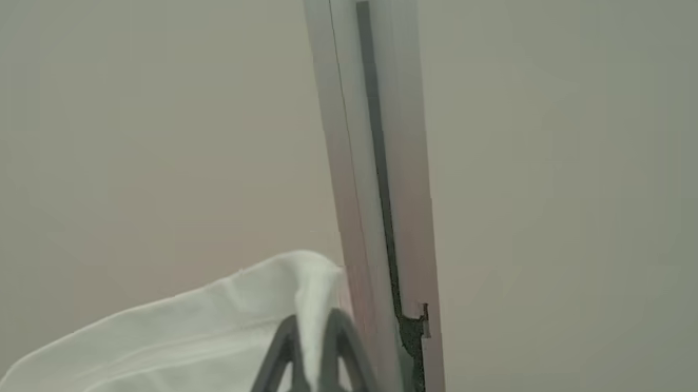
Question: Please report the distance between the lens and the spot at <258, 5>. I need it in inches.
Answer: Roughly 13.8 in.

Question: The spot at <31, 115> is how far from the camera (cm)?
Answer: Looks like 38.9 cm.

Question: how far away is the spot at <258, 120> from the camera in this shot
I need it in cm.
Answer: Estimated at 36.8 cm.

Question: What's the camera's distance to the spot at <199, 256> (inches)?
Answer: Looks like 15.7 in.

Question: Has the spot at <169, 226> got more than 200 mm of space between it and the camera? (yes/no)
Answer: Yes.

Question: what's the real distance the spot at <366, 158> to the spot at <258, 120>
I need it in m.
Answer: They're about 0.078 m apart.

